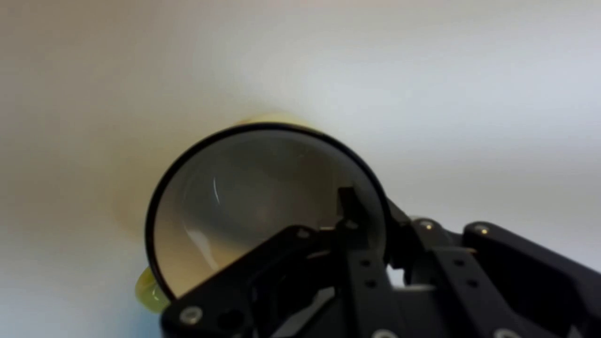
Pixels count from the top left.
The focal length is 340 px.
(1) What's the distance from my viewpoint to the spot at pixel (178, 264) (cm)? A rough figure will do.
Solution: 16 cm.
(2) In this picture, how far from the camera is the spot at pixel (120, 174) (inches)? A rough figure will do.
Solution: 8 in.
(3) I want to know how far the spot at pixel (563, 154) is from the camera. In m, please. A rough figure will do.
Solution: 0.25 m.
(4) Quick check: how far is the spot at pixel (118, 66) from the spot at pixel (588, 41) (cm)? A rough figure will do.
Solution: 31 cm.
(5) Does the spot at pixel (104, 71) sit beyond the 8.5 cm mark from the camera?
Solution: Yes.
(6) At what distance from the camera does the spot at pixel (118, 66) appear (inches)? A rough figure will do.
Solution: 8 in.
